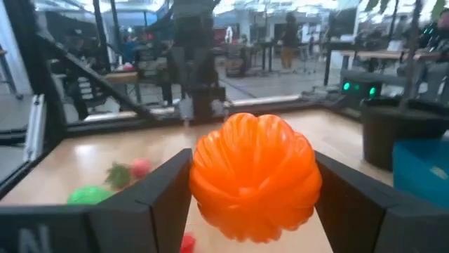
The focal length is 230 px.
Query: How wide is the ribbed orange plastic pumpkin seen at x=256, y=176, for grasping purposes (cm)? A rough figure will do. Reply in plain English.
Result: I'd say 5 centimeters.
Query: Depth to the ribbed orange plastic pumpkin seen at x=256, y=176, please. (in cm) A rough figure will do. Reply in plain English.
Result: Looks like 8 centimeters.
